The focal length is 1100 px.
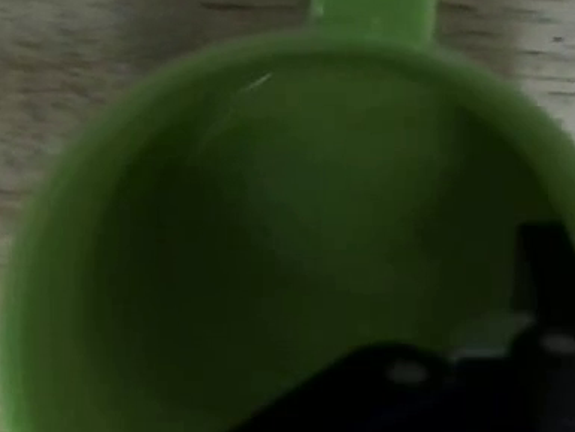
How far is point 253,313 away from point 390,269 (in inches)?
1.14

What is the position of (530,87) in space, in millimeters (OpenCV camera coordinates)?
(56, -30, 248)

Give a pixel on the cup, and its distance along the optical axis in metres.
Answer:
[291, 227], 0.222 metres

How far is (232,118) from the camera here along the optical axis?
217 mm

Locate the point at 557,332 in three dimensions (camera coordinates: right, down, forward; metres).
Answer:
(0.032, 0.014, 0.128)

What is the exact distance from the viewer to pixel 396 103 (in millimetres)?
212

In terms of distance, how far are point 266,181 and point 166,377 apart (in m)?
0.045

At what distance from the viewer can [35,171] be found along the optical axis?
273mm

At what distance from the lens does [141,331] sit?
19.7 centimetres

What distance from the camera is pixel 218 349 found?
8.50 inches

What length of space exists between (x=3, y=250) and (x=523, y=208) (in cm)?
13.4

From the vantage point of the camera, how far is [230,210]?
0.725 feet

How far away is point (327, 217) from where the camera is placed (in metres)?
0.221

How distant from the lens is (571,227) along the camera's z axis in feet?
0.493
